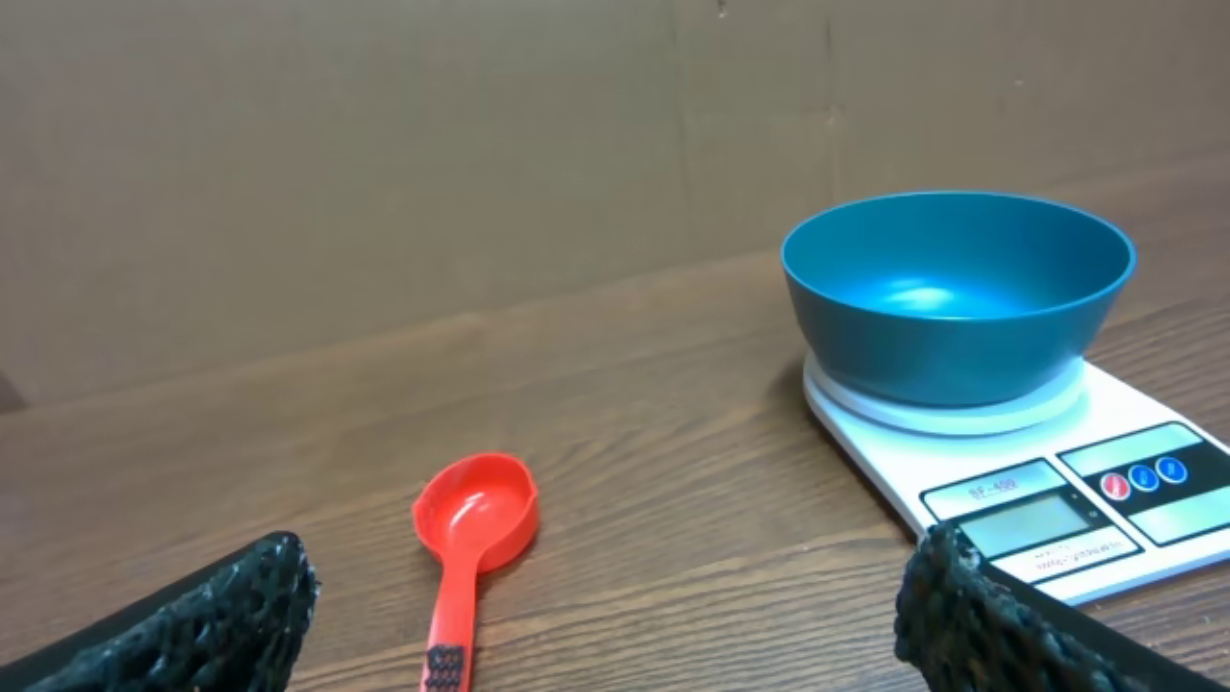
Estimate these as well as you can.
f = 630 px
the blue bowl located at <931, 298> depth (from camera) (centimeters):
40.0
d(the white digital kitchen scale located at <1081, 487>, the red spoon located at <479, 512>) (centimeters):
29.3
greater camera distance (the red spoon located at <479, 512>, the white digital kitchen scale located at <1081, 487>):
red spoon
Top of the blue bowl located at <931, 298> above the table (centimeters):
9.9
